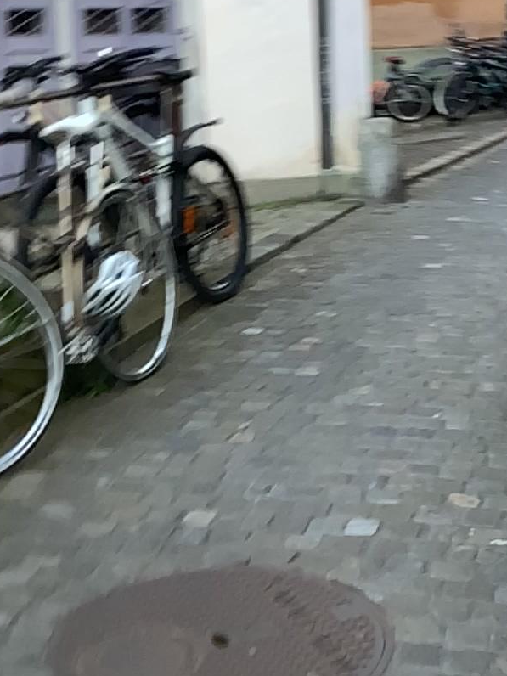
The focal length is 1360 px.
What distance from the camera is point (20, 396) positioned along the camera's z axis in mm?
4484

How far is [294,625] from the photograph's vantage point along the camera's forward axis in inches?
118

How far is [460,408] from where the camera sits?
4283 millimetres

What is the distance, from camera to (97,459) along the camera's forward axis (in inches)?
160

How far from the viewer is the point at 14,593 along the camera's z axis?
3.19 m

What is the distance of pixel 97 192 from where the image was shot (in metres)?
4.70

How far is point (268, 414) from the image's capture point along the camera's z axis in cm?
439

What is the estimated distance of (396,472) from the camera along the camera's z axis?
3811 millimetres
